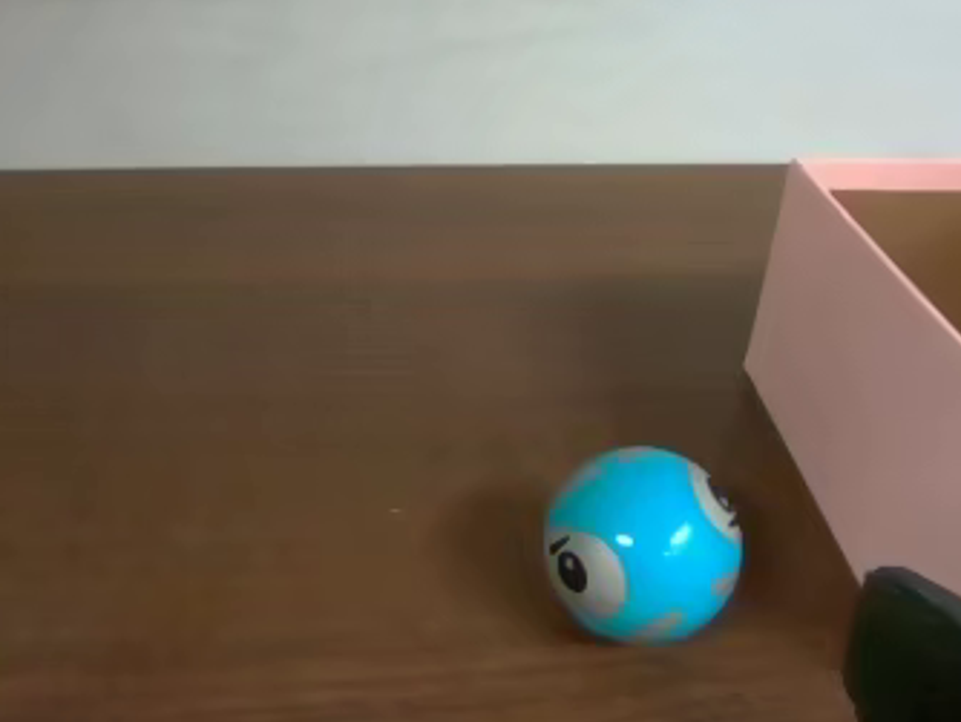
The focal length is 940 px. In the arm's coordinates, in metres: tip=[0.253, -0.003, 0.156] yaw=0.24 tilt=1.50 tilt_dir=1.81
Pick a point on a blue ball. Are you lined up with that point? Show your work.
Blue ball: at (645, 539)
Spot straight below the gripper: below the picture
Error right in the picture: about 0.068 m
Error up in the picture: about 0.129 m
Picture right, in the arm's axes = (cos(yaw), sin(yaw)) = (cos(0.24), sin(0.24)) = (0.971, 0.238)
Picture up, in the arm's axes = (-sin(yaw), cos(yaw)) = (-0.238, 0.971)
Move = error right * picture right + error up * picture up = 0.068 * (0.971, 0.238) + 0.129 * (-0.238, 0.971) = (0.035, 0.141) m
Goal = tip + move = (0.253, -0.003) + (0.035, 0.141) = (0.288, 0.138) m
Distance to move = sqrt(0.035^2 + 0.141^2) = 0.145 m
Lined up (within 0.02 m)? 0.145 >= 0.02, so no
